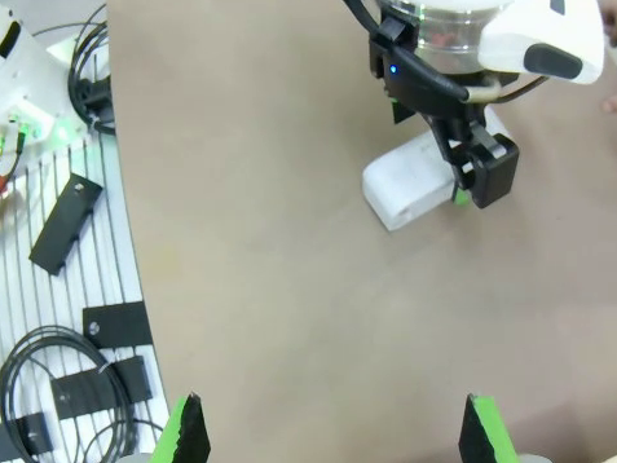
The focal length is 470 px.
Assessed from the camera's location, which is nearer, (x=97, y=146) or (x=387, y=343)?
(x=387, y=343)

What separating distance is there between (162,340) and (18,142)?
458 millimetres

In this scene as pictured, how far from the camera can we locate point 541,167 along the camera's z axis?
17.29 inches

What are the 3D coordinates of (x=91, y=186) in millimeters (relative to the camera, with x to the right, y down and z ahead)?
(-321, -71, 644)

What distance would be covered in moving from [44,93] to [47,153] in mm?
100

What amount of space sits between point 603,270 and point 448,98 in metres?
0.29

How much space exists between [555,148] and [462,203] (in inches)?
5.09

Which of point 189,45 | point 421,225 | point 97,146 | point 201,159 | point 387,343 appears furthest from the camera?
point 97,146

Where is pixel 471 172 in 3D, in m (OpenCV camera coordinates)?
(0.110, -0.041, 0.306)

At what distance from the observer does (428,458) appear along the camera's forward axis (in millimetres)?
377

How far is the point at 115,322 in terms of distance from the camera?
58.4 centimetres

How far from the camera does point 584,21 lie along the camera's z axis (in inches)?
7.97

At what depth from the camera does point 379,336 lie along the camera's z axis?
0.41m

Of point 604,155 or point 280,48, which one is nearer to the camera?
point 604,155

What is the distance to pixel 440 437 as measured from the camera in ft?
1.25

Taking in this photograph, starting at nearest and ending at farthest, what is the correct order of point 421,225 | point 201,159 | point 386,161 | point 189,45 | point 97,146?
point 386,161 < point 421,225 < point 201,159 < point 189,45 < point 97,146

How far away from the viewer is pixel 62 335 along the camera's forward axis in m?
0.57

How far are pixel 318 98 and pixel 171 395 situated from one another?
33.6 centimetres

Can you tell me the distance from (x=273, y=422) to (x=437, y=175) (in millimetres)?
261

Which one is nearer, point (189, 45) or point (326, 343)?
point (326, 343)

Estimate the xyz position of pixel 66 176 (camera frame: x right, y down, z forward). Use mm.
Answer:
(-381, -93, 674)

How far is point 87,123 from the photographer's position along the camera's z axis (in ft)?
2.22

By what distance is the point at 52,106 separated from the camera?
66.0 centimetres
